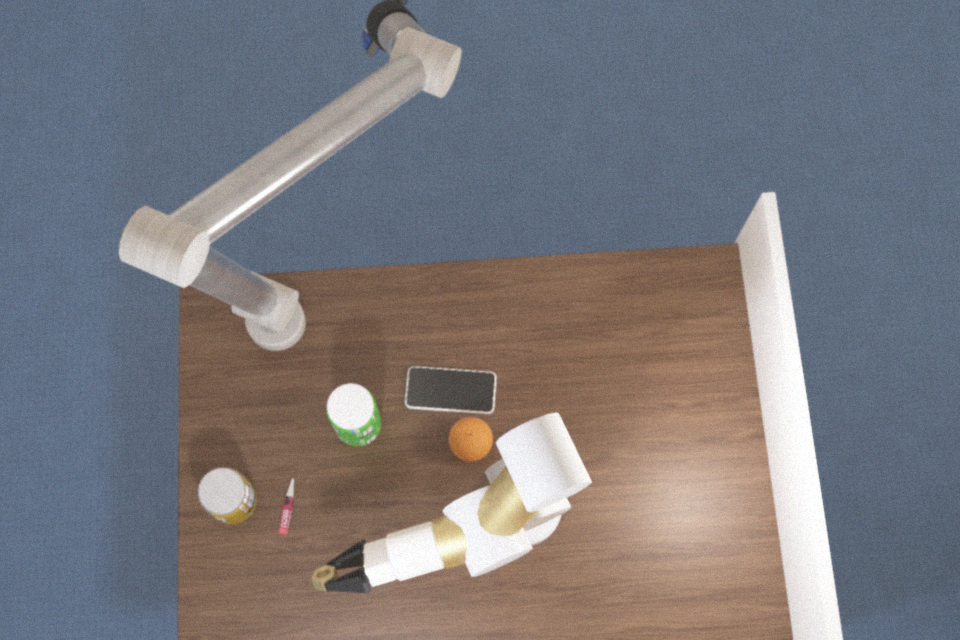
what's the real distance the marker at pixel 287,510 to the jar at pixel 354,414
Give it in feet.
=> About 0.7 feet.
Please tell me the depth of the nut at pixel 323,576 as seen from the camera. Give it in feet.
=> About 5.7 feet.
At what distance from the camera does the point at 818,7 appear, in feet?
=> About 10.3 feet.
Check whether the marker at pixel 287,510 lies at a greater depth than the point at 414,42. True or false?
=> True.
